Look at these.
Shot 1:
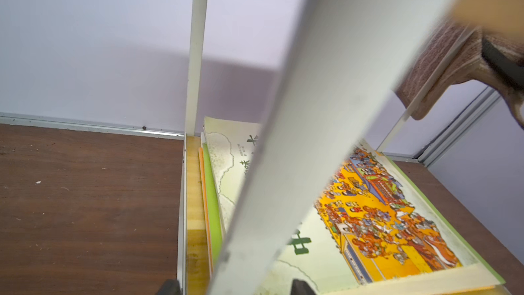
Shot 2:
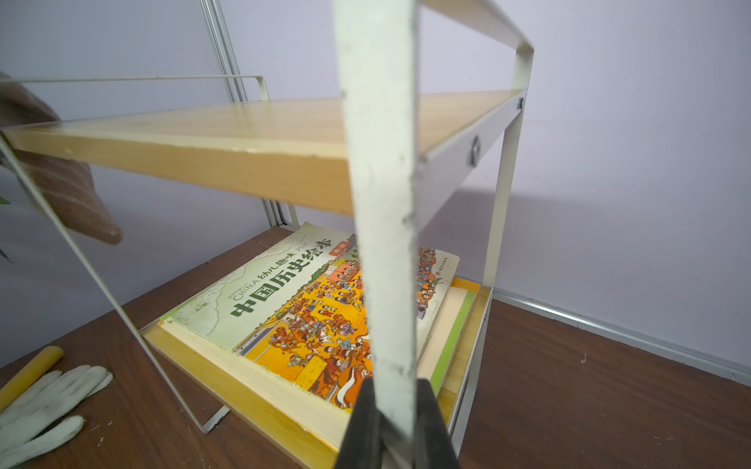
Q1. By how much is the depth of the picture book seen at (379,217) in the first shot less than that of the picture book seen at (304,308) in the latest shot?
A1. 1.8 in.

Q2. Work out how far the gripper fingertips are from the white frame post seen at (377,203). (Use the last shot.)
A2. 2.9 in.

